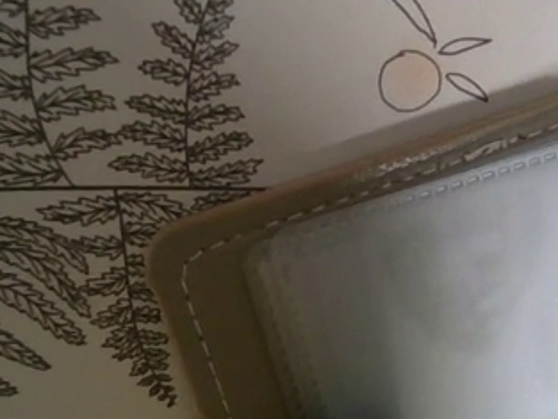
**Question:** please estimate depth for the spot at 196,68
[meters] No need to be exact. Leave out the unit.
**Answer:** 0.08

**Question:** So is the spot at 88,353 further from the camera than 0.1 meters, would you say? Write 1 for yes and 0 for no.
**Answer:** 0

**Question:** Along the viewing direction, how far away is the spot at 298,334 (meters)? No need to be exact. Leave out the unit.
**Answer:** 0.09

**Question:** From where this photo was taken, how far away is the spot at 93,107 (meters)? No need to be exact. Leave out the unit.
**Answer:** 0.08

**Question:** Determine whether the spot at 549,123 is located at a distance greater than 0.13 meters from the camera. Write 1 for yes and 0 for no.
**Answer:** 0

